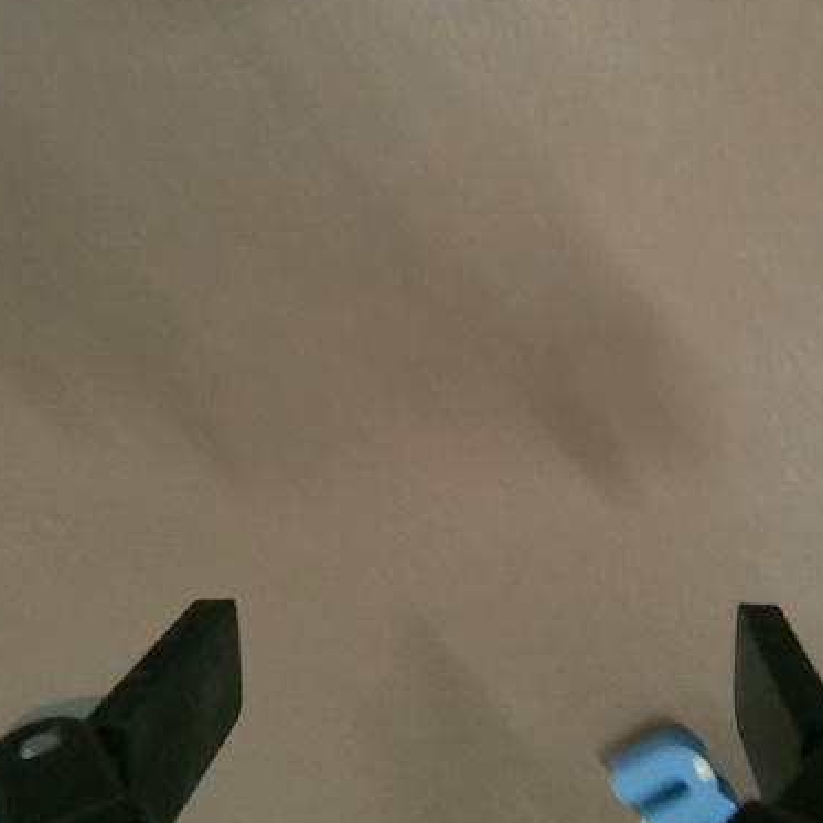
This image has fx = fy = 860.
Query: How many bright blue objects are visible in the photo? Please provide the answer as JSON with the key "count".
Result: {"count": 1}
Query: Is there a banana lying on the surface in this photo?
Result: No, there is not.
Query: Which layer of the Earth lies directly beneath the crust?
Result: The mantle lies directly beneath the Earth's crust.
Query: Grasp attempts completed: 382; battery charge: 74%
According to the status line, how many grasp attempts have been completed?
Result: 382 grasp attempts
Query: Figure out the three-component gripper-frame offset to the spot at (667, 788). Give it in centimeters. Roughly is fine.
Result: 4cm right, 6cm down and 4cm forward to get there.
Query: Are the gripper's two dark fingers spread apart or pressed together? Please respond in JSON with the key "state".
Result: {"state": "spread apart"}
